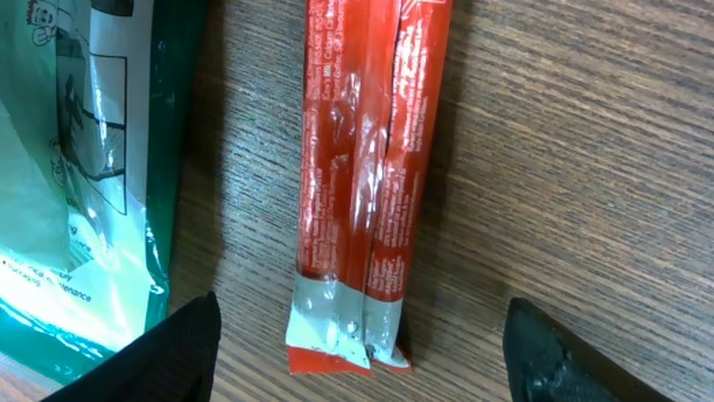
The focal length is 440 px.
To center the red stick packet @ [373, 116] on the tool axis, the gripper moves 0.2 cm to the right and 4.2 cm up.
The remaining forward travel before the fingers are even with the red stick packet @ [373, 116] is 1.0 cm.
